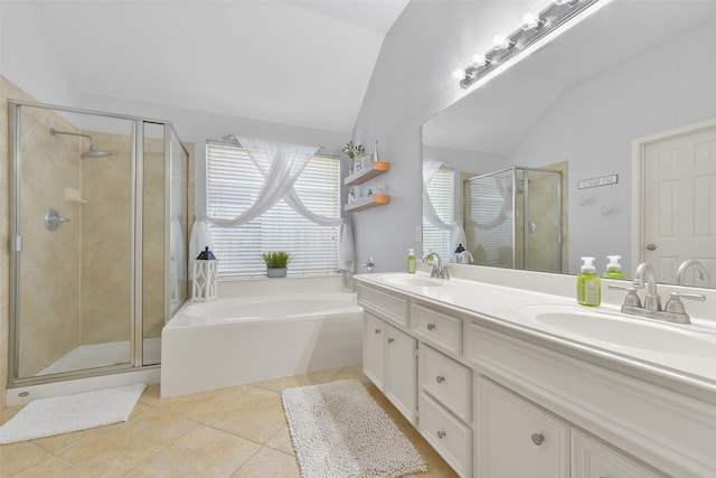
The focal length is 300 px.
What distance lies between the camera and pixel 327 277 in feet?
11.1

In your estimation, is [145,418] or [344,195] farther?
[344,195]

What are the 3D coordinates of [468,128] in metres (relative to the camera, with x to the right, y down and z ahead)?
(0.65, -0.65, 1.79)

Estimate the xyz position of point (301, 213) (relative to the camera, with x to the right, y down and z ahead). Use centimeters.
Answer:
(-62, -28, 335)

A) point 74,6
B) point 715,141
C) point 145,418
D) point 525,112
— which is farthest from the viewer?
point 74,6

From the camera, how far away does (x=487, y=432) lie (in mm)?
1020

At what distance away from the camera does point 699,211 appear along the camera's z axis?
2.92 feet

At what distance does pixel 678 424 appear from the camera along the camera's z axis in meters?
0.55

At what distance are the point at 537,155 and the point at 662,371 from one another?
107 cm

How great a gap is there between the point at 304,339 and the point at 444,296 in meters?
1.41

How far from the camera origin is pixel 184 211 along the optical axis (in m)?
2.82

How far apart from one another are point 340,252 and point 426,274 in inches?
58.7

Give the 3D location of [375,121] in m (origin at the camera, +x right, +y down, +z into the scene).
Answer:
(0.17, -1.14, 2.97)

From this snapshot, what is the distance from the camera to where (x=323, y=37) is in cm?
269

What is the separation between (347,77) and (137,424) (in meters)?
3.17

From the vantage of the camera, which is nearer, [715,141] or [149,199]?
[715,141]

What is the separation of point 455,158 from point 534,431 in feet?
4.78

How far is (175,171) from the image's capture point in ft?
8.44

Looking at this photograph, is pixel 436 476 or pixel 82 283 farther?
pixel 82 283

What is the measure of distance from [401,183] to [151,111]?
94.7 inches

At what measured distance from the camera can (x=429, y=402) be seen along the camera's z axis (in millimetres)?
1331

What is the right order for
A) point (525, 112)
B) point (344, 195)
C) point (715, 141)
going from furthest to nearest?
point (344, 195)
point (525, 112)
point (715, 141)

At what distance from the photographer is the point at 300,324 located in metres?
2.31
